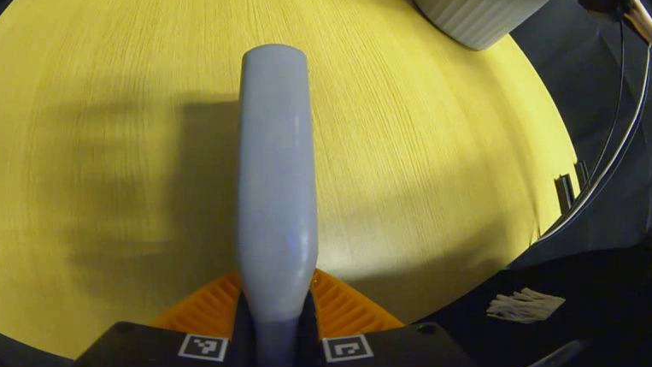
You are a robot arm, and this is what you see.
In the actual world, the desk at [116, 88] is how far from point [153, 301]? Answer in millimeters. If it isn't there, say N/A.
182

